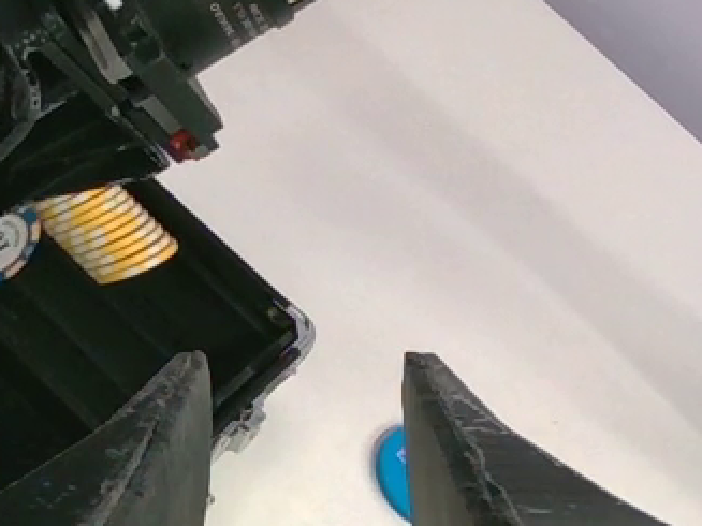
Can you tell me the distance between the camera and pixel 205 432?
0.136m

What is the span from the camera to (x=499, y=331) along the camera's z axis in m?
0.509

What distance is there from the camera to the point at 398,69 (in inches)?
24.45

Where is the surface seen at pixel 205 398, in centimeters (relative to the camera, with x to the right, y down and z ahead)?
(-2.1, 2.0, 13.5)

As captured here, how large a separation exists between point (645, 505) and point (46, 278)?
0.320 m

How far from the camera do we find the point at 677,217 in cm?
67.6

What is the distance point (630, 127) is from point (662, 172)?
47mm

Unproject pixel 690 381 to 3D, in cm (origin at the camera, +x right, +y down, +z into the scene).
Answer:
(20.5, 7.1, 56.5)

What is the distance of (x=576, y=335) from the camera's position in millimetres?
538

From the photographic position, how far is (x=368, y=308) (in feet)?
1.549

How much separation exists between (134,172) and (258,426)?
4.96 inches

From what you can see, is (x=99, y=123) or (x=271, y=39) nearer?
(x=99, y=123)

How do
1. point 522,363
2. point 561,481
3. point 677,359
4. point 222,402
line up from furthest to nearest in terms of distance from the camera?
point 677,359
point 522,363
point 222,402
point 561,481

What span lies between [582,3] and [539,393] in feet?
1.517

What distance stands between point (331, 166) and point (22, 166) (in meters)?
0.243

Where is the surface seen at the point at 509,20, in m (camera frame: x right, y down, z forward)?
(0.127, -0.194, 0.743)

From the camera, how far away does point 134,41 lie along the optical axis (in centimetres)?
24.7

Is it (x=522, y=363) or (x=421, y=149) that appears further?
(x=421, y=149)

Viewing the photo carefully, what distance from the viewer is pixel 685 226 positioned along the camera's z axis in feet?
2.215

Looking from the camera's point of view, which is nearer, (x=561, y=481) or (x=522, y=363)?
(x=561, y=481)

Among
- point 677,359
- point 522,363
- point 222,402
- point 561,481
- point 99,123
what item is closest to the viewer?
point 561,481

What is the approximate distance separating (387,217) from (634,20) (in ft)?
1.345

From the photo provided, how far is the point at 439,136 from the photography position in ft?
1.959
